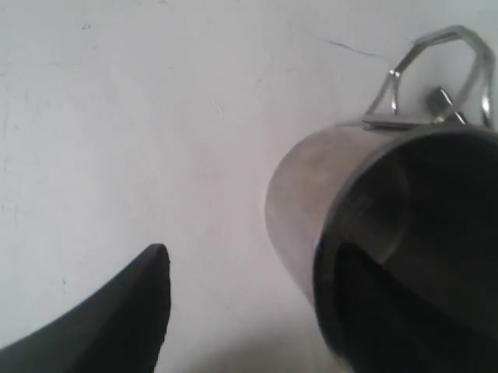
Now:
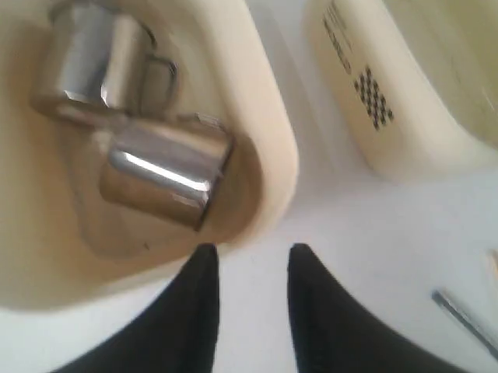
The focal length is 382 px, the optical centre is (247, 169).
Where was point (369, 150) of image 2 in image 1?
out of view
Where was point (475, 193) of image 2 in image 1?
out of view
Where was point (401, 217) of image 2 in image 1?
out of view
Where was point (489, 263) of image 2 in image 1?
out of view
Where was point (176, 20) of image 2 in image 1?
out of view
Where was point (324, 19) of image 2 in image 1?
out of view
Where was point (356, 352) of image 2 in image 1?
on the gripper
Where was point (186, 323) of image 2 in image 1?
on the gripper
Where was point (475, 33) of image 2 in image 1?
out of view
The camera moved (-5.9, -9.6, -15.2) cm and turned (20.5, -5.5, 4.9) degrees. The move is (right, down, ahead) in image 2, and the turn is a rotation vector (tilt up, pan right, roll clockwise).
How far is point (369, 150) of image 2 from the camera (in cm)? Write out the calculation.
Same point in image 1: out of view, so can't triangulate
Depth by eye ≈ 33.0 cm
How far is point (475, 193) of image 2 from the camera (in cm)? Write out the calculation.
Same point in image 1: out of view, so can't triangulate
Depth by eye ≈ 37.3 cm
